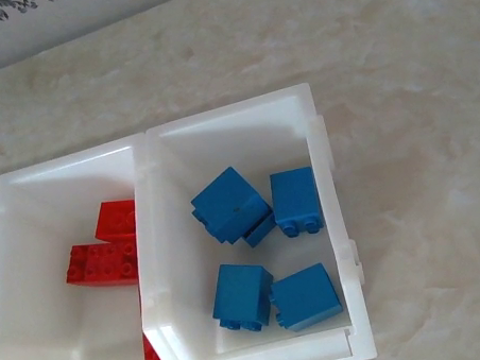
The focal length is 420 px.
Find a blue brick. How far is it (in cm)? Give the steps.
Location: (305, 297)
Endpoints: (278, 310), (332, 286)
Apparent size = √((332 − 278)² + (310 − 286)²) = 59 px
Actual size ≈ 3.9 cm
Distance from the camera = focal length × actual size / apparent size = 420 × 3.9 / 59 = 27.8 cm
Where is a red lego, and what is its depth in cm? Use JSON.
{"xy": [116, 225], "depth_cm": 33.9}
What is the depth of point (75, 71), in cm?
44.6
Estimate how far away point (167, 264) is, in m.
0.260
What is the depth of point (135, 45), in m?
0.441
